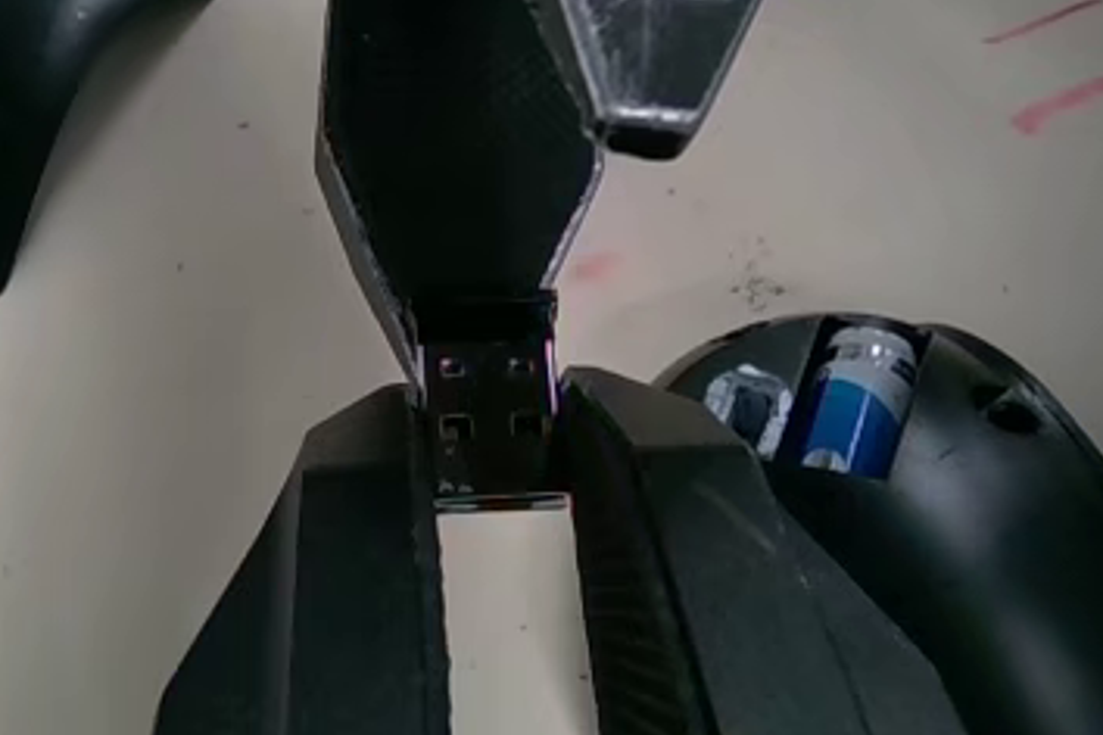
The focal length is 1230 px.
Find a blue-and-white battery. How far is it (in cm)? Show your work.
Pixel: (864, 381)
Edge pixels: (818, 393), (907, 409)
Apparent size = sqrt((907 - 818)^2 + (409 - 393)^2) = 90 px
Real size: about 1.1 cm
Depth = focal length * real size / apparent size = 1230 * 1.1 / 90 = 15.0 cm
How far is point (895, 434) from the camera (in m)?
0.159
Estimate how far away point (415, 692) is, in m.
0.063
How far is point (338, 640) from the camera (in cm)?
6.7
